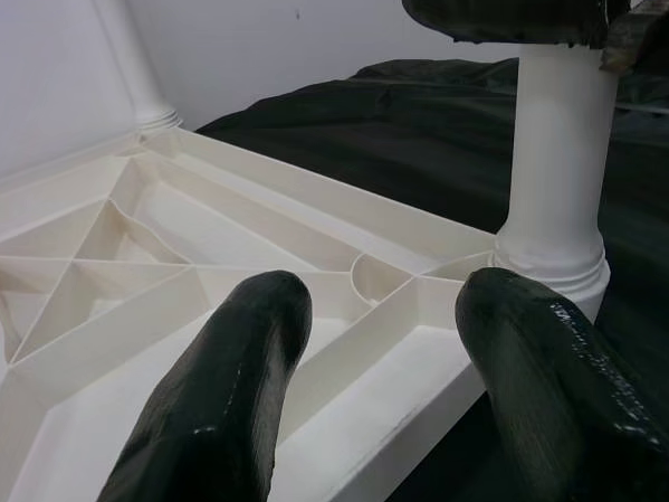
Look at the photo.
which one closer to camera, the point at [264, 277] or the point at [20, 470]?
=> The point at [264, 277]
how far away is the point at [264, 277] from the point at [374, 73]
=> ~29.9 in
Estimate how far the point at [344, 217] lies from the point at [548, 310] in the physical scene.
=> ~10.9 in
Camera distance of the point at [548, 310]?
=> ~2.9 in
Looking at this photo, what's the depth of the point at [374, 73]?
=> ~30.7 in
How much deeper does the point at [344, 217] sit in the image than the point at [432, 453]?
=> ~6.2 in
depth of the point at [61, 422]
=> ~8.8 in
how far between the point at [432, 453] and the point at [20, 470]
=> ~7.1 in
